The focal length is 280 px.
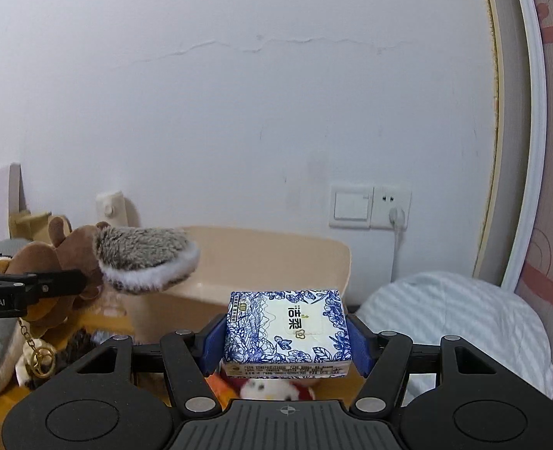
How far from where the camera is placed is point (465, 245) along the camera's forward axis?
58.2cm

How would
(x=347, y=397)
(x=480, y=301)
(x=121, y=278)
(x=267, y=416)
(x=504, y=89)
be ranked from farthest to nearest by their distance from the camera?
(x=504, y=89) > (x=480, y=301) > (x=347, y=397) > (x=121, y=278) > (x=267, y=416)

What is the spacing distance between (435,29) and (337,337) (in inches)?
25.14

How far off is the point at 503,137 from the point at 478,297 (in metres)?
0.387

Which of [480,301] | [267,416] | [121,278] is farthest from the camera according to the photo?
[480,301]

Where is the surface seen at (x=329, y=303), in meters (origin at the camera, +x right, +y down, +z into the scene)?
(0.025, 0.037, 0.131)

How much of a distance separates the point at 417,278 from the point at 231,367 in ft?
1.498

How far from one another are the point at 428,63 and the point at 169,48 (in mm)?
512

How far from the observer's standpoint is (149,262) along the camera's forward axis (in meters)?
0.163

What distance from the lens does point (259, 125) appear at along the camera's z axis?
1.698 ft

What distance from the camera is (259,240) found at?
1.509 feet

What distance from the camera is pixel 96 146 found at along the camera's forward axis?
1.720 ft

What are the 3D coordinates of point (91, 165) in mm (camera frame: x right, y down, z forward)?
(-410, -142, 537)

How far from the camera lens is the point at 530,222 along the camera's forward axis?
1.368 feet

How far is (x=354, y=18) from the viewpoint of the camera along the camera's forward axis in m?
0.442

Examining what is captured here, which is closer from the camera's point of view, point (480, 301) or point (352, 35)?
point (480, 301)

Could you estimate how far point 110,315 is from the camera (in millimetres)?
419

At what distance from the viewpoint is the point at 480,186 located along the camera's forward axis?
53.6 cm

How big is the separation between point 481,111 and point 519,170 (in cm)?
17.2

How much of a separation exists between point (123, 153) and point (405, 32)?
0.625m

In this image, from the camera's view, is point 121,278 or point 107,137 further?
point 107,137

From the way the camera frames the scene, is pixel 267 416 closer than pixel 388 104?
Yes

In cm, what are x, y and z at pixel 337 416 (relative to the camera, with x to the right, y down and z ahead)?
(1.3, 4.0, 5.0)
